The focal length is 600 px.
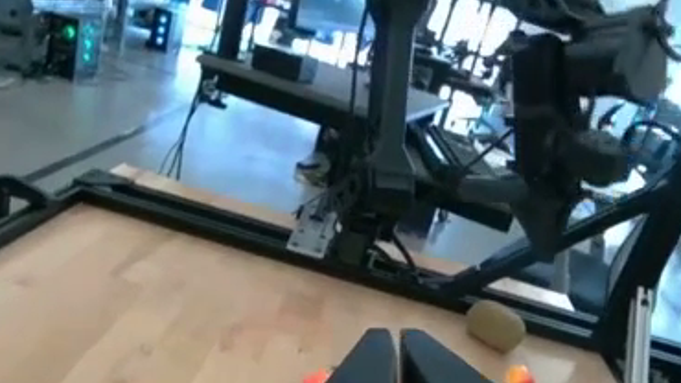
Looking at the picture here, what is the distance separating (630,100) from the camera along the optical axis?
1.613 ft

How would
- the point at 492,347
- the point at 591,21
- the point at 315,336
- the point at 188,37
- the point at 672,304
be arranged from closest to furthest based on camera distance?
1. the point at 591,21
2. the point at 315,336
3. the point at 492,347
4. the point at 672,304
5. the point at 188,37

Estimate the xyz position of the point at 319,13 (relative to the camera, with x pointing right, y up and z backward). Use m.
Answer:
(-0.040, 0.337, -1.173)

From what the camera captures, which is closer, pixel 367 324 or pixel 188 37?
pixel 367 324

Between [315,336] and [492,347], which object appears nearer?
[315,336]

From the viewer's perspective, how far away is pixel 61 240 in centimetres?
67.5

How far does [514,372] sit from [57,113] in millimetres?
4005

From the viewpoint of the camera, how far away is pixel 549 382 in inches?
26.35

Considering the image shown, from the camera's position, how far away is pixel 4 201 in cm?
70.6

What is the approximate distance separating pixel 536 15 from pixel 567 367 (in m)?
0.423

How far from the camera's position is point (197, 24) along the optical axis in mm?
5728

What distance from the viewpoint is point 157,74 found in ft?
18.542

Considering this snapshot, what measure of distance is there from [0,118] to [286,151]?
1791 millimetres

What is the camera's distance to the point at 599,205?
2.411 feet

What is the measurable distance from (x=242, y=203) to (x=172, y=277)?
0.268 meters

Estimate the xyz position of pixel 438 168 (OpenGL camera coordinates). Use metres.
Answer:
(0.187, 0.042, -1.144)

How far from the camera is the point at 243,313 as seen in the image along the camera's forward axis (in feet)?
2.083

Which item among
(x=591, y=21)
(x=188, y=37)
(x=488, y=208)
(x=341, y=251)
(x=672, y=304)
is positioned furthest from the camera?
(x=188, y=37)

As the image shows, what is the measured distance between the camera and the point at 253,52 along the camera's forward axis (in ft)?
4.251

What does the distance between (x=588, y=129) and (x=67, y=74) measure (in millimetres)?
5113

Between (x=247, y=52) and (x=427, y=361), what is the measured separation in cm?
133.1

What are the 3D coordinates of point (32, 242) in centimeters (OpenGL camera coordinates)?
(-34.1, -5.6, -65.3)

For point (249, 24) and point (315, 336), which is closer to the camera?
point (315, 336)
